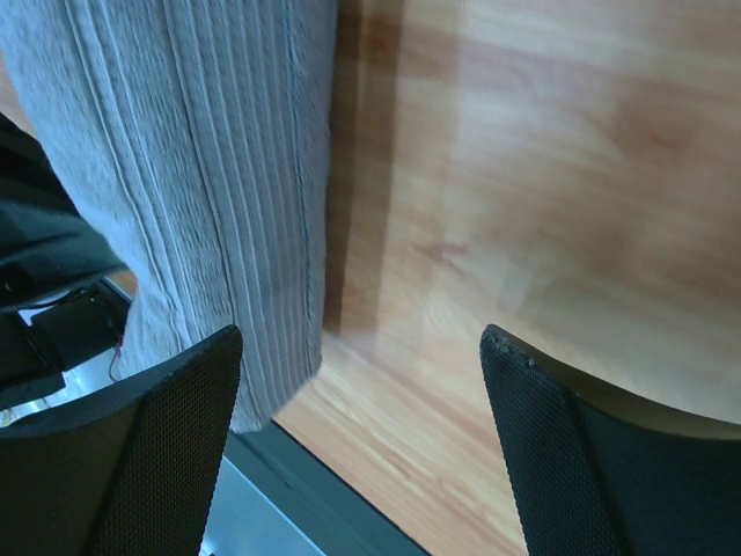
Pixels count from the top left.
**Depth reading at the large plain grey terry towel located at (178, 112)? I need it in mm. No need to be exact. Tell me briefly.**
Estimated at 129 mm.

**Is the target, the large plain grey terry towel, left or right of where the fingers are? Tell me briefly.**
Left for the large plain grey terry towel.

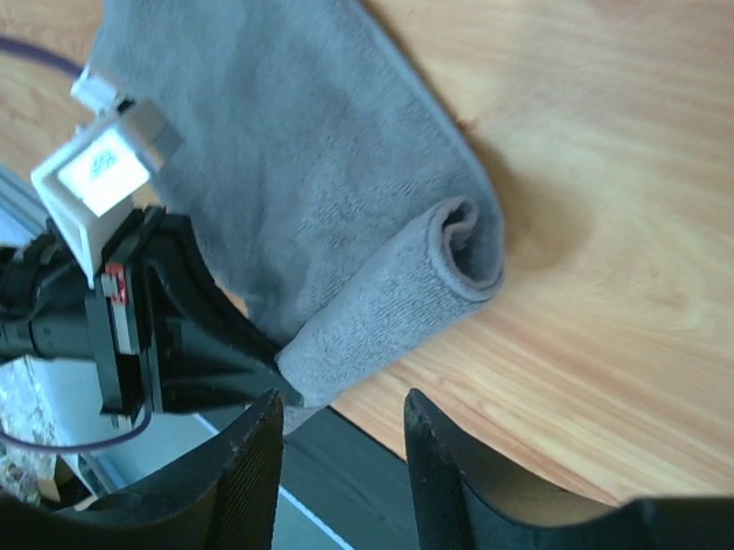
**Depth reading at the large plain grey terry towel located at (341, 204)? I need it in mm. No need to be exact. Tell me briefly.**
Estimated at 267 mm.

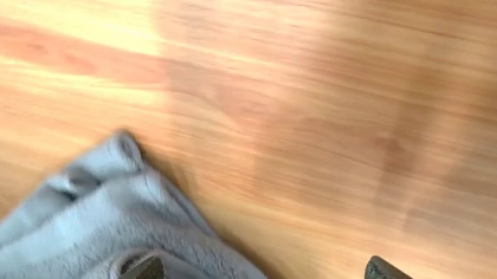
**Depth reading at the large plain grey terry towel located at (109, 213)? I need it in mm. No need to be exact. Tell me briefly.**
Estimated at 194 mm.

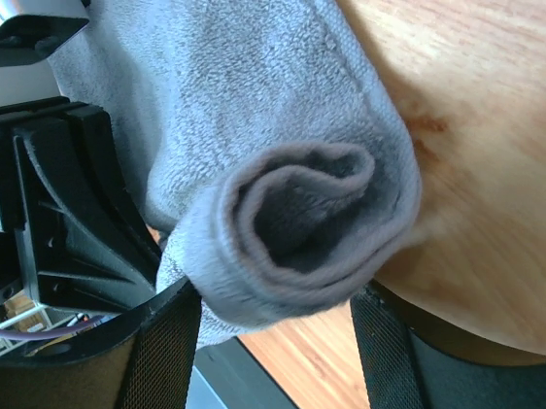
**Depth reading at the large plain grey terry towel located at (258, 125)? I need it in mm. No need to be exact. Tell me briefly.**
Estimated at 135 mm.

